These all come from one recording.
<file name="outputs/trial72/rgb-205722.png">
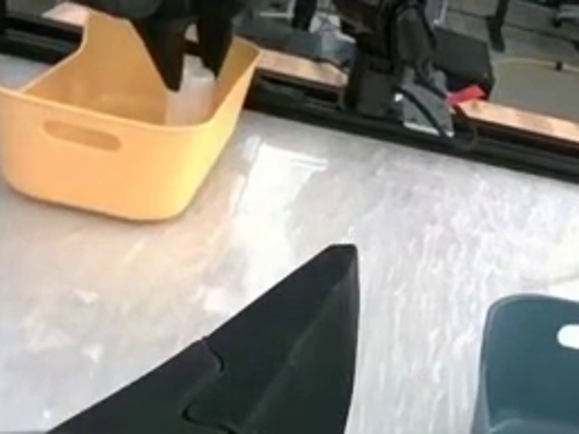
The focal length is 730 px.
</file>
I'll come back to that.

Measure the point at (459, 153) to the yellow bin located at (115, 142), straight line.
Approximately 35.5 centimetres.
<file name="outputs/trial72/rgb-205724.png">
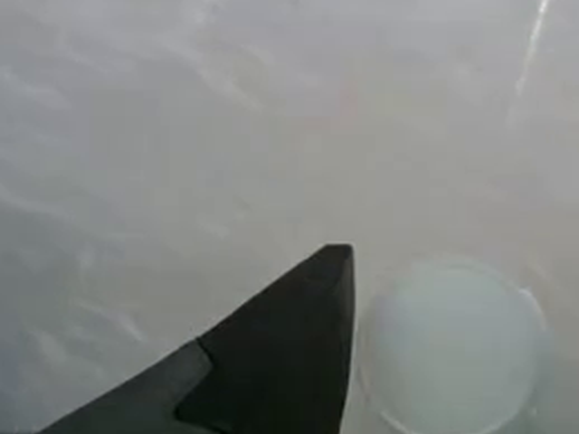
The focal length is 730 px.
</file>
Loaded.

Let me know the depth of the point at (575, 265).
Approximately 15.9 centimetres.
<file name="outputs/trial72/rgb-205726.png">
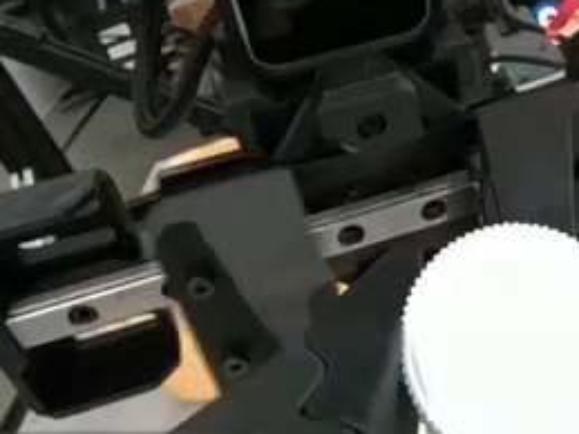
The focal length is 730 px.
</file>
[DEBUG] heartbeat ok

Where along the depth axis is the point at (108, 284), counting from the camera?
Approximately 17.3 centimetres.
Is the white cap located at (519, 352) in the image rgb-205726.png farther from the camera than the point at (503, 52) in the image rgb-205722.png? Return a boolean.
False
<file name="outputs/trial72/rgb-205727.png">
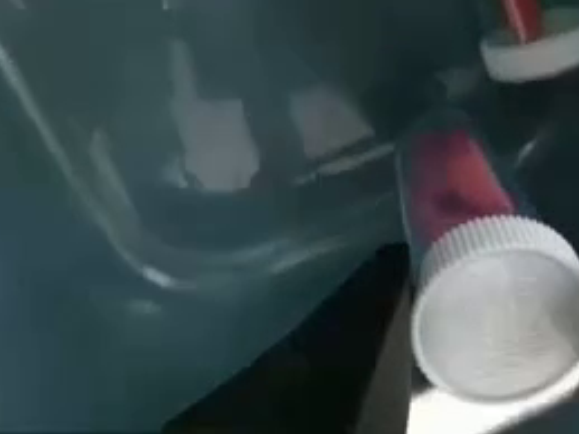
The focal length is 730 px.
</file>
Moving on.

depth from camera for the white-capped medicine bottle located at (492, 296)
Approximately 9.6 centimetres.
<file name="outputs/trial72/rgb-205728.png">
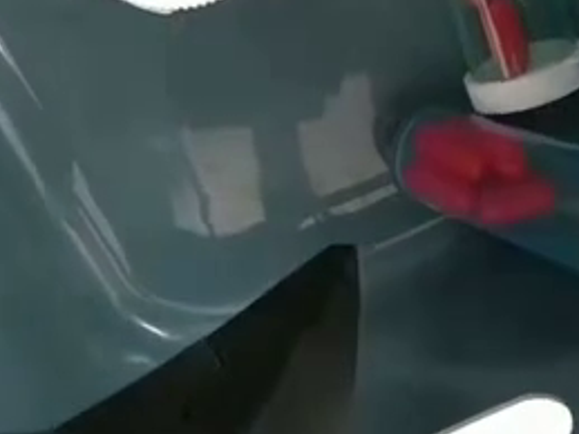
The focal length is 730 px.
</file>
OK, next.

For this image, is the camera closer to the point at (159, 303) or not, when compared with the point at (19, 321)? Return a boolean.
False
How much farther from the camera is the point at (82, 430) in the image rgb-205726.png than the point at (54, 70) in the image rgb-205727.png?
34.4 centimetres.
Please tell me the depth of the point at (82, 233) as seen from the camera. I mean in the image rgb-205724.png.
Approximately 20.9 centimetres.
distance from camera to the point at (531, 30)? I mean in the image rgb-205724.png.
Approximately 18.4 centimetres.
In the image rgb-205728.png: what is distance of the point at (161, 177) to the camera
Approximately 16.8 centimetres.
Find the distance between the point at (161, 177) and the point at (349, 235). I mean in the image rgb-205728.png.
Approximately 4.4 centimetres.
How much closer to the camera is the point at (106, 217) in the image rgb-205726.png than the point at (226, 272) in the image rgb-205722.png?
31.4 centimetres.
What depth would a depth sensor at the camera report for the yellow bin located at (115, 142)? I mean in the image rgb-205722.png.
Approximately 46.9 centimetres.
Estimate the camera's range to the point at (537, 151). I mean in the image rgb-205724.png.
Approximately 17.2 centimetres.
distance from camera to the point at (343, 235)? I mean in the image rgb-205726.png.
Approximately 17.0 centimetres.
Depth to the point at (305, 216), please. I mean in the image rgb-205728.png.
Approximately 17.1 centimetres.
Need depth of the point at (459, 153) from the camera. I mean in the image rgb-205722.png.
Approximately 70.0 centimetres.
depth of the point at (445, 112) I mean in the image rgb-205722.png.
Approximately 71.3 centimetres.
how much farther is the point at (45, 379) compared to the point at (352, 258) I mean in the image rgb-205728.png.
Approximately 5.2 centimetres.
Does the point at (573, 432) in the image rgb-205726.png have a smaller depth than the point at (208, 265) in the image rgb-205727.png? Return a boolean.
True
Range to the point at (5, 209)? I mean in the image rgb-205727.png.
Approximately 15.2 centimetres.
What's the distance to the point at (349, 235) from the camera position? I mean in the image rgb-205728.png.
Approximately 17.3 centimetres.
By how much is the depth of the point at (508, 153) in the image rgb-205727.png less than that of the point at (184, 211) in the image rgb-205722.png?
36.8 centimetres.
